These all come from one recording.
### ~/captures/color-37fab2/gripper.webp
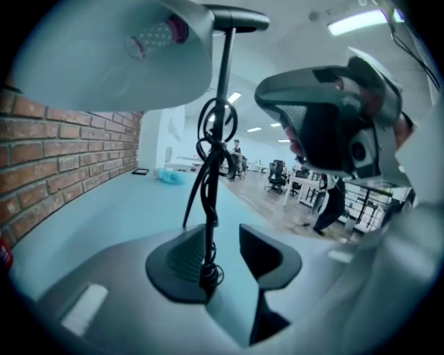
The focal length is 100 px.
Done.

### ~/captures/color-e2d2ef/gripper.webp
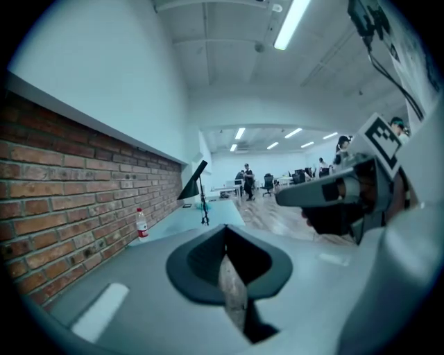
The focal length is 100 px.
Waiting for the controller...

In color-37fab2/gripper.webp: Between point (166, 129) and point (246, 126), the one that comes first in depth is point (166, 129).
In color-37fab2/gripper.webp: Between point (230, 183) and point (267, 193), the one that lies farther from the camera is point (230, 183).
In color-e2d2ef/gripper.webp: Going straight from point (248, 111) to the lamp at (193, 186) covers 1.93 m.
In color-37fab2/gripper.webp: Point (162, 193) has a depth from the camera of 0.50 m.
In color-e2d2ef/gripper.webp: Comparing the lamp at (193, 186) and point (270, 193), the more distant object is point (270, 193).
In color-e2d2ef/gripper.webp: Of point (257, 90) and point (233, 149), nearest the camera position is point (257, 90).
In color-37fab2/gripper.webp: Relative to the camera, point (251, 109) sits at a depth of 3.63 m.
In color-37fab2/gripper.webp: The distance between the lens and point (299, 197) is 2.52 m.
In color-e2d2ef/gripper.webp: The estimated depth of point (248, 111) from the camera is 1.86 m.
